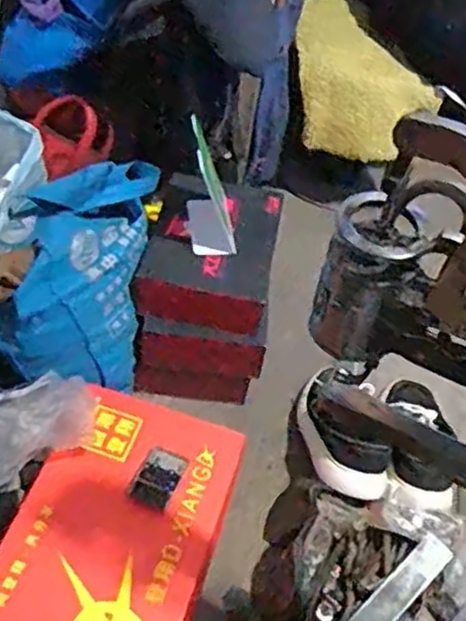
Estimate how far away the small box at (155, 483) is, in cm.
80.3
